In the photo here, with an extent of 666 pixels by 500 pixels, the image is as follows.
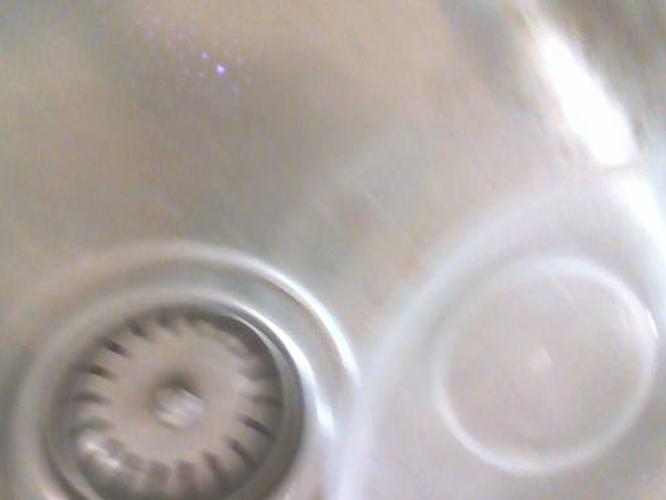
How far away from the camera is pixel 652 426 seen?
0.903 feet

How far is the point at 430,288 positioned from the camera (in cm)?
25.1

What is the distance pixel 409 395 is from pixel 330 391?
3.0 cm

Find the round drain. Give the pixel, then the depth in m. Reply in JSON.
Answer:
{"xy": [170, 404], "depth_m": 0.263}

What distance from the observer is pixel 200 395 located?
26.4 centimetres

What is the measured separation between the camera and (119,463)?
0.262 metres

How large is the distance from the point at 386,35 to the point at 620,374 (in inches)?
5.64

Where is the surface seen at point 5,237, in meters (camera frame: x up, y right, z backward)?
(0.004, -0.103, -0.244)

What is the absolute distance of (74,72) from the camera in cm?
23.9

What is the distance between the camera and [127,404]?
0.853 ft

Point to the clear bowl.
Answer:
(541, 379)

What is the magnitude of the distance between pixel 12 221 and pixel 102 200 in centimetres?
2.8

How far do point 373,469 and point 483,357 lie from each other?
0.176 feet

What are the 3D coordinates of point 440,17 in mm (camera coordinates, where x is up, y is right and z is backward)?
(75, 35, -252)

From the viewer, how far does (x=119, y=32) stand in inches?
9.43

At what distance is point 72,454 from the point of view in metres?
0.262
